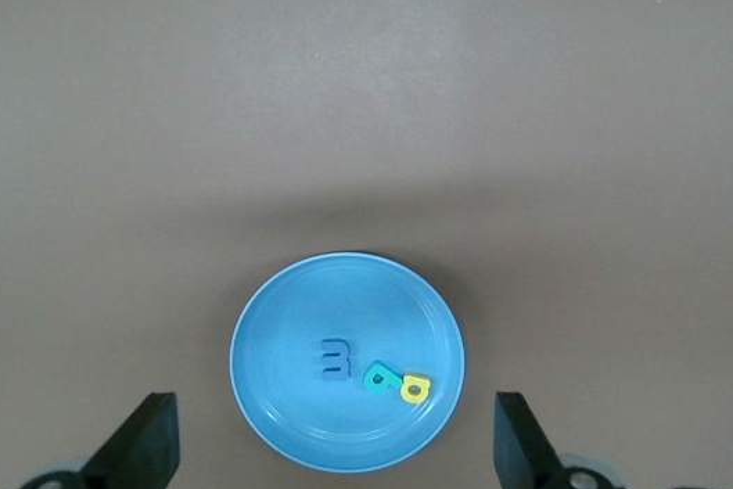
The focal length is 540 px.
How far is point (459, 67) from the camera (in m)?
0.439
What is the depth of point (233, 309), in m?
0.469
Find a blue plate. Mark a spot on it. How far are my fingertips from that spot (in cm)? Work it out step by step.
Where the fingertips would meet: pixel (337, 404), depth ≈ 16.4 cm
Blue plate: pixel (347, 360), depth ≈ 46.6 cm
Ahead = object depth − fingertip depth = 46.6 − 16.4 = 30.2 cm
Right of the fingertips ≈ -1.1 cm
Down from the fingertips ≈ 7.6 cm
Distance = √(ahead² + right² + down²) = √(30.2² + (-1.1)² + 7.6²) = 31.2 cm
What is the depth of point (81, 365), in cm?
47.7
